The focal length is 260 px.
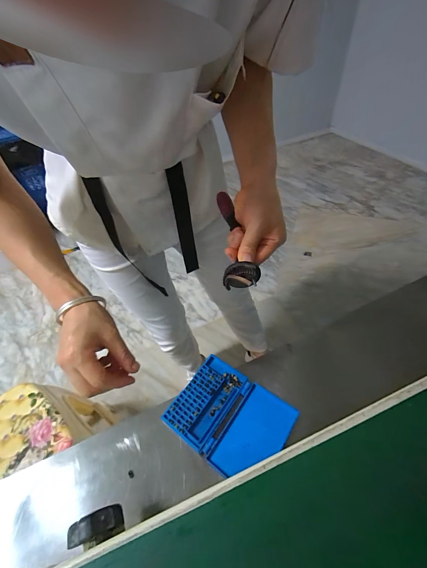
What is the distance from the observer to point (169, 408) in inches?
12.26

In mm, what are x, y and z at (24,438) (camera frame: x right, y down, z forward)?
(-430, 353, 585)

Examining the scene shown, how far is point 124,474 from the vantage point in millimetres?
282

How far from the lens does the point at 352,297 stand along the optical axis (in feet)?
4.53

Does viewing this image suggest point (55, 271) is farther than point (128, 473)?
Yes

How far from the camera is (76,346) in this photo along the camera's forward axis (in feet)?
0.97

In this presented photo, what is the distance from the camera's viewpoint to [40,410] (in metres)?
0.62

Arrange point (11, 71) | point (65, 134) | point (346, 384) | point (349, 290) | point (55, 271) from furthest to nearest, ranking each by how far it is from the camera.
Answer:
point (349, 290) → point (346, 384) → point (55, 271) → point (65, 134) → point (11, 71)

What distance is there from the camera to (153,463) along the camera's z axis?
11.28 inches

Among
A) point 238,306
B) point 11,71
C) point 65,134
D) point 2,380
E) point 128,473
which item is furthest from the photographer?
point 2,380

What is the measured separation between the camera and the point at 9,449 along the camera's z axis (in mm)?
573

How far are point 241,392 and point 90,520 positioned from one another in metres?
0.19

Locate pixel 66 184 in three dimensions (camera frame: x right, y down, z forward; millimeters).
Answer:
(-247, -167, 430)

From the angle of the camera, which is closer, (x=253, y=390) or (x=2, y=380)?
(x=253, y=390)

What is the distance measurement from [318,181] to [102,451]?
2.05 m

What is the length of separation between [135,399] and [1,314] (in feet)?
3.15

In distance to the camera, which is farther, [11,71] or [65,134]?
[65,134]

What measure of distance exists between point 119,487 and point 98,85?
393 millimetres

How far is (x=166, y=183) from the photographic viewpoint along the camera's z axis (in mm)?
443

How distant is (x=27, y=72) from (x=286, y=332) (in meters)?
1.24

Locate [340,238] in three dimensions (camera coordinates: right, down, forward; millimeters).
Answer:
(807, -292, 1632)

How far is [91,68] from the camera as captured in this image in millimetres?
207

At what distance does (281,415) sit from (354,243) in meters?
1.57
